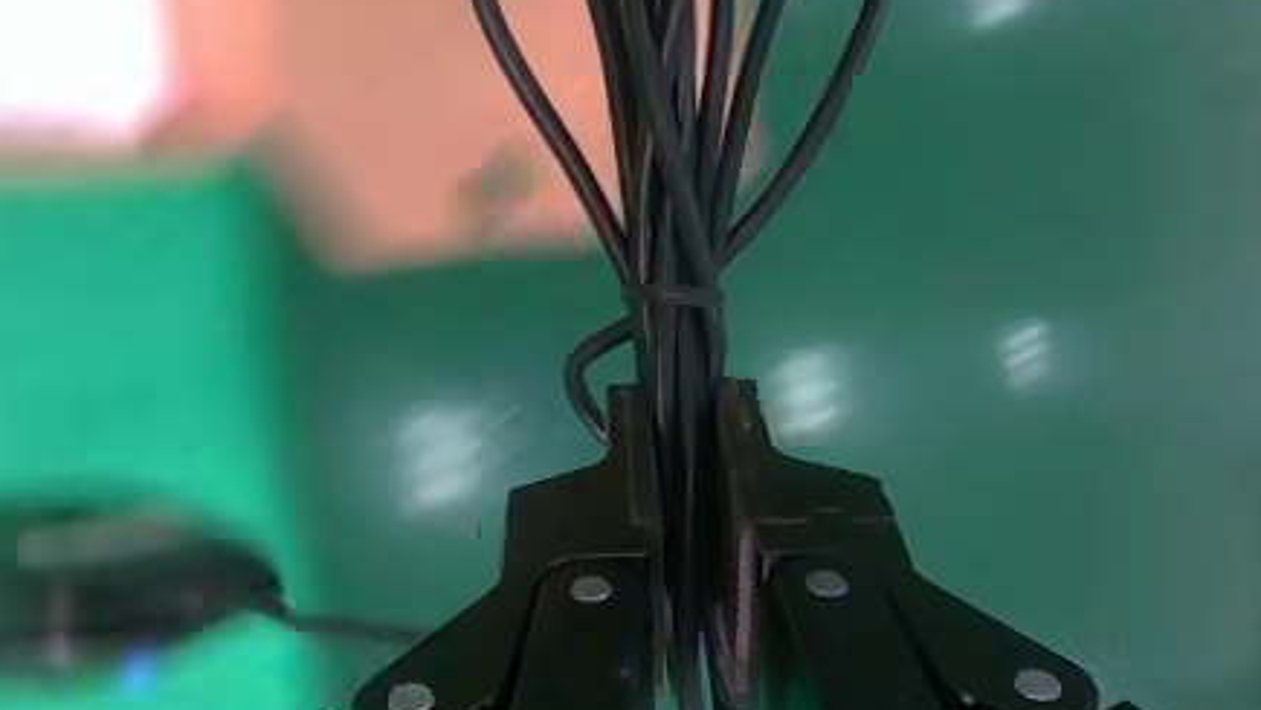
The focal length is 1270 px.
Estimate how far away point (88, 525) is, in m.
0.406
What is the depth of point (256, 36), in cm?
43.7
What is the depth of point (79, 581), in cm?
40.4
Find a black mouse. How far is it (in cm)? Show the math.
Position in the image: (65, 586)
Endpoints: (145, 494), (155, 654)
Size in pixels = sqrt((155 - 145)^2 + (654 - 494)^2) = 160 px
Physical size ≈ 5.3 cm
Distance from the camera = focal length * physical size / size in pixels = 1270 * 5.3 / 160 = 42.1 cm
